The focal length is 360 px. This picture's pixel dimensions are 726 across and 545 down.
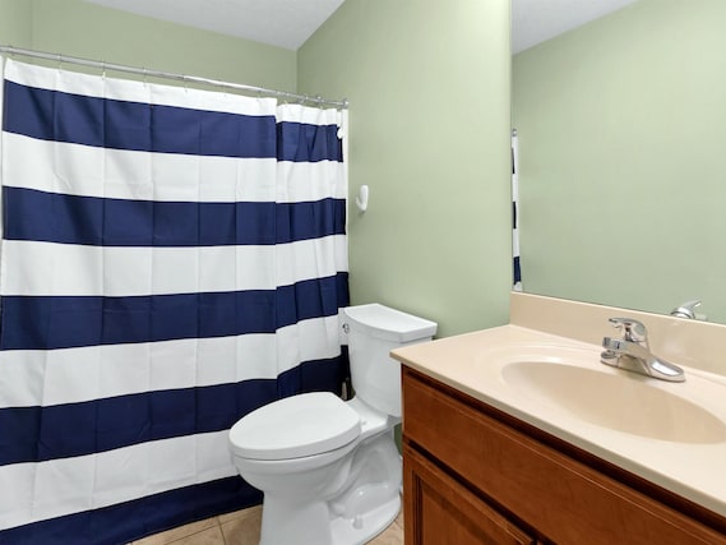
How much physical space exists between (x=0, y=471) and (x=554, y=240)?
2.07 metres

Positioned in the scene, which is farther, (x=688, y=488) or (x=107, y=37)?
(x=107, y=37)

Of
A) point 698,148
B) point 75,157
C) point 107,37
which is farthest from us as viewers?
point 107,37

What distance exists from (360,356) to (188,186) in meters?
1.04

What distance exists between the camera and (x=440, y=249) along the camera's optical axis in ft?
4.64

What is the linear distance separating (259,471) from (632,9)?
5.37 ft

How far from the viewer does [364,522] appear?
1442mm

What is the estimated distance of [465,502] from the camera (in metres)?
0.78

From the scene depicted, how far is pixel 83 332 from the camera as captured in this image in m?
1.41

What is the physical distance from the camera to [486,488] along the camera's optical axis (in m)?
0.73

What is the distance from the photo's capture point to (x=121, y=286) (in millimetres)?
1468

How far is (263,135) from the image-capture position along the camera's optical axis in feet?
5.57

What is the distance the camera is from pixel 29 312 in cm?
133

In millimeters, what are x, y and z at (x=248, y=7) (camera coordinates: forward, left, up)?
(1991, 635, 1465)

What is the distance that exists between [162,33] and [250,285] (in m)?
1.67

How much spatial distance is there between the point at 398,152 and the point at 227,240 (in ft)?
2.83

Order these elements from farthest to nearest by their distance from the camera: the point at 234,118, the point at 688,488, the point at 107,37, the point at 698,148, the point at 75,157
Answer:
the point at 107,37 > the point at 234,118 > the point at 75,157 > the point at 698,148 > the point at 688,488

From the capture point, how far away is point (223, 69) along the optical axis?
2303 millimetres

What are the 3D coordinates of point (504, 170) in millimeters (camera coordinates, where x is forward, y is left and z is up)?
(1186, -459, 332)

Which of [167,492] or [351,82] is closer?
[167,492]

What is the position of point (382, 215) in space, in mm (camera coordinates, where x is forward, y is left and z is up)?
(1730, -89, 274)

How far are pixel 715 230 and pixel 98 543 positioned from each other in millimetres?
2242

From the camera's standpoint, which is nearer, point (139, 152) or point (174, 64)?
point (139, 152)
